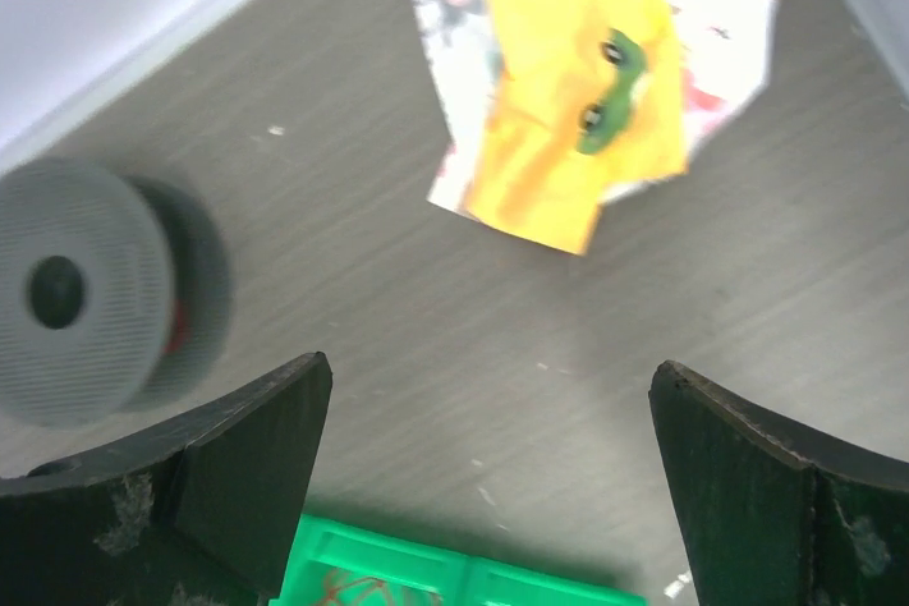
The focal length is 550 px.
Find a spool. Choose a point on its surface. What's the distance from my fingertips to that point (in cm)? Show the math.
Where the fingertips would meet: at (487, 373), depth: about 14.9 cm
Spool: at (96, 272), depth: about 39.3 cm
Forward = object depth - fingertip depth = 39.3 - 14.9 = 24.4 cm
Right of the fingertips: about -28.6 cm
Down from the fingertips: about -4.2 cm
Distance = sqrt(forward^2 + right^2 + down^2) = sqrt(24.4^2 + (-28.6)^2 + (-4.2)^2) = 37.8 cm
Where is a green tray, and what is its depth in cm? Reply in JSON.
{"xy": [352, 567], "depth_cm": 37.9}
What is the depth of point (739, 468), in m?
0.10
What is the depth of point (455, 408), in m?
0.41
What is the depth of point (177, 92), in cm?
45.8
